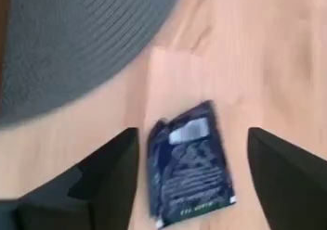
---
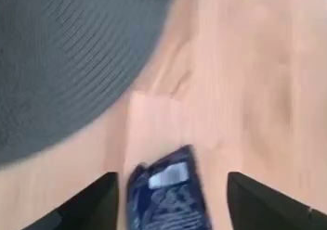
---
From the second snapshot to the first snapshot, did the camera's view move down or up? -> Down
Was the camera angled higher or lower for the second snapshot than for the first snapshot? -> Higher
